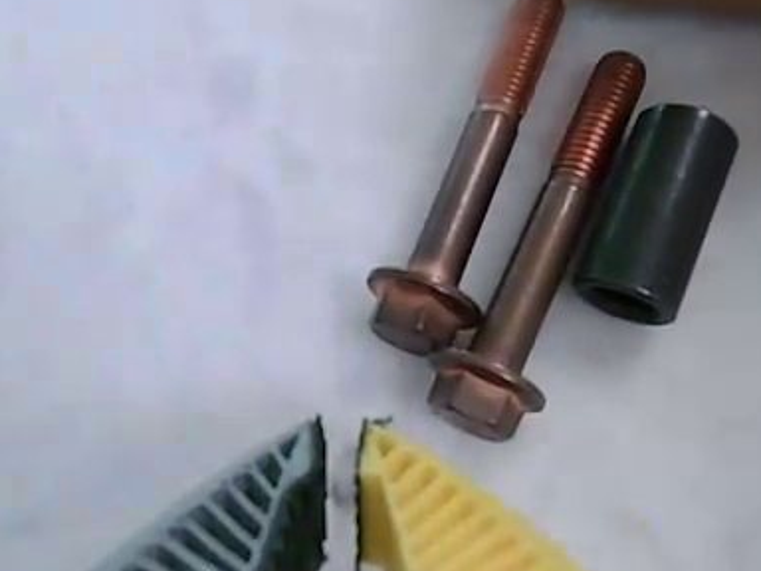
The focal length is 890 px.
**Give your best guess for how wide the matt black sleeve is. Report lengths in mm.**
Probably around 18mm.

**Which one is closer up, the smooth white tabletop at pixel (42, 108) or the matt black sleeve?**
That's the matt black sleeve.

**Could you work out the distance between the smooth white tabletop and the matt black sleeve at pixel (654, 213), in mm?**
I get 129mm.

